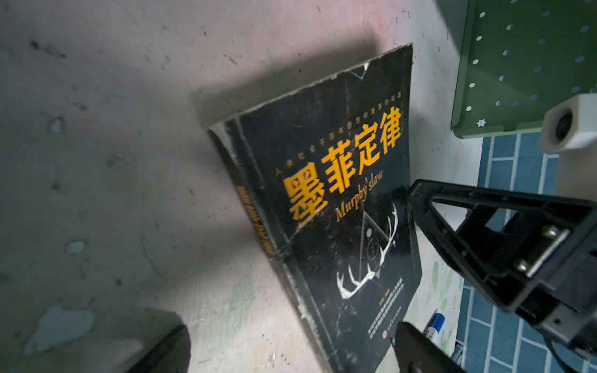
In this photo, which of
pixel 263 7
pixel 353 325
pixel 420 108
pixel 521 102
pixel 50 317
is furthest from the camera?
pixel 521 102

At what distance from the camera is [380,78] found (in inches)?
5.56

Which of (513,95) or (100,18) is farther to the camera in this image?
(513,95)

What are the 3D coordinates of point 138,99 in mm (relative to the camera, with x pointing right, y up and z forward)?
(-58, 29, 81)

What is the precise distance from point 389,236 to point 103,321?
0.175 m

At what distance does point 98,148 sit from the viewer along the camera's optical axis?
73 mm

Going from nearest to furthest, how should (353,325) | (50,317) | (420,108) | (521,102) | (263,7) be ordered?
1. (50,317)
2. (263,7)
3. (353,325)
4. (420,108)
5. (521,102)

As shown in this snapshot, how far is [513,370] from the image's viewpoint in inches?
17.51

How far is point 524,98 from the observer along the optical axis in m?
0.277

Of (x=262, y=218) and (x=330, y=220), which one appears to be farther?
(x=330, y=220)

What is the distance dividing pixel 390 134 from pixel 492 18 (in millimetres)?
287

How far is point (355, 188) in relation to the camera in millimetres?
137

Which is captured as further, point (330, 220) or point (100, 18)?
point (330, 220)

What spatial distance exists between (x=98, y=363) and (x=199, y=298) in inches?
1.49

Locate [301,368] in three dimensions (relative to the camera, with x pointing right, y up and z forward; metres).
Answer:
(0.002, -0.117, 0.142)

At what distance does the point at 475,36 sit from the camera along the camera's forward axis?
319 mm

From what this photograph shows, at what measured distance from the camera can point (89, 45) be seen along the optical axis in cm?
7.2

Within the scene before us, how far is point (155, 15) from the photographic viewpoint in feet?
0.277

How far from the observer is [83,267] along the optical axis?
0.229ft

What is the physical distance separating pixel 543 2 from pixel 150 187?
1.399ft

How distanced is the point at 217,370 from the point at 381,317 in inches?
5.37

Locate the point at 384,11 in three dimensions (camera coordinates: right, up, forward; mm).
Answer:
(68, 129, 190)

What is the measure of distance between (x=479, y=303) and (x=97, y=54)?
0.710m
